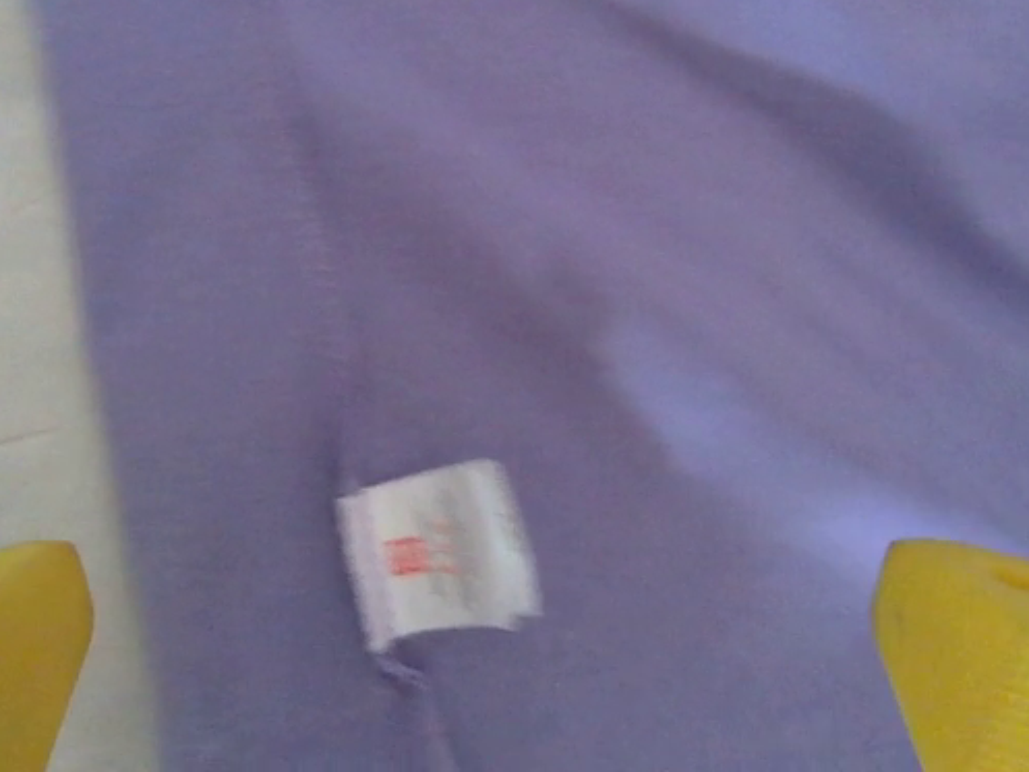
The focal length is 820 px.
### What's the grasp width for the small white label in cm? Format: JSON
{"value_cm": 4}

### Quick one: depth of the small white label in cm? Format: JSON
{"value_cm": 17}

